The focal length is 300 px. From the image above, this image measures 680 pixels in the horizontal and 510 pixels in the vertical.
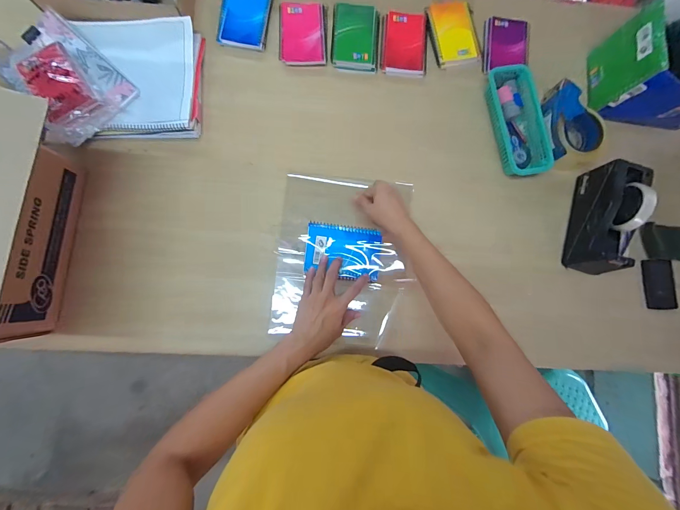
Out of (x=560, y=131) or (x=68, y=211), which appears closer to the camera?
(x=68, y=211)

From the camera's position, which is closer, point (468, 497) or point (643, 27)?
point (468, 497)

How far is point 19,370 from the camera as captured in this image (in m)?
1.510

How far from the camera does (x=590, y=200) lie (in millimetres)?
607

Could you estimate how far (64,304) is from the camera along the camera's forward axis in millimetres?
553

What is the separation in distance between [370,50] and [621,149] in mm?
644

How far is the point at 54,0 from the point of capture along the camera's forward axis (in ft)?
1.928

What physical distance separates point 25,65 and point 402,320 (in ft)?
2.764

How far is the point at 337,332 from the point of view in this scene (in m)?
0.493

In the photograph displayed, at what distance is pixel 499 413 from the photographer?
0.291m

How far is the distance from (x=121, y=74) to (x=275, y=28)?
32.2 centimetres

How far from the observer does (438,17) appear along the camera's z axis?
652 mm

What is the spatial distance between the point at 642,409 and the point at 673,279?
735 mm

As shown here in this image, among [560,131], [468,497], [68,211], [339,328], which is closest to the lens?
[468,497]

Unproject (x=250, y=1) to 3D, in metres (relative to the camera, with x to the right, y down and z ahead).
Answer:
(-0.187, -0.530, 0.630)

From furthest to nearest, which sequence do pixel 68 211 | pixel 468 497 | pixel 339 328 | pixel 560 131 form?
pixel 560 131 > pixel 68 211 > pixel 339 328 > pixel 468 497

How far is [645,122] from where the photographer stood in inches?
26.61

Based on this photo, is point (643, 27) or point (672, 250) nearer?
point (643, 27)

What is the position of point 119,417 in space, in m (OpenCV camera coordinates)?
(-1.182, 0.875, 1.621)

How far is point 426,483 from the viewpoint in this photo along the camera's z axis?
0.200 metres

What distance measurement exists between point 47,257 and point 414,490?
0.649 m

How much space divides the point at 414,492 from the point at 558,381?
967 mm

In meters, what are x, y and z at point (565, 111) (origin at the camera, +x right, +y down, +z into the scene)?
(0.459, -0.291, 0.615)
